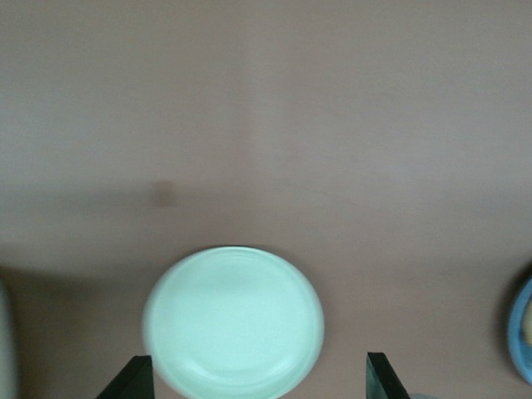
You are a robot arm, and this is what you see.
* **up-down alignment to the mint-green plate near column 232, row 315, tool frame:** 68 millimetres down
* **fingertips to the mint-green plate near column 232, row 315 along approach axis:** 261 millimetres
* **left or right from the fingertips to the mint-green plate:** left
